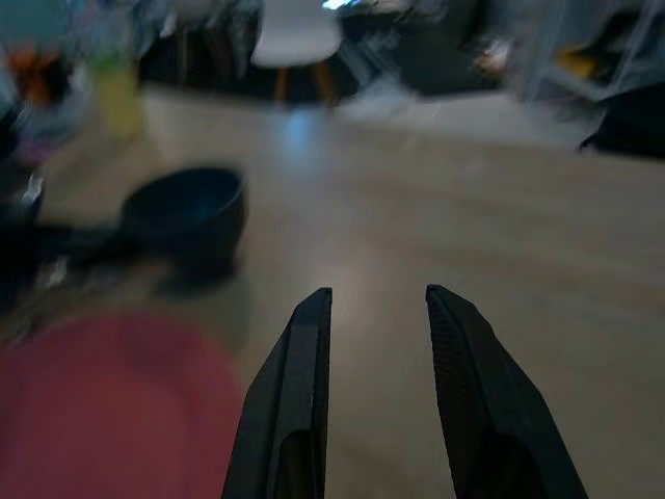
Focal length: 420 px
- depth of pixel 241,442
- 6.6 cm.
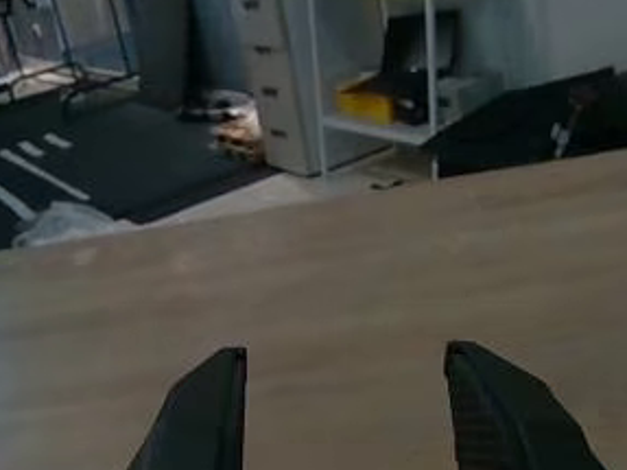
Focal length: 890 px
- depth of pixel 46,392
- 44.4 cm.
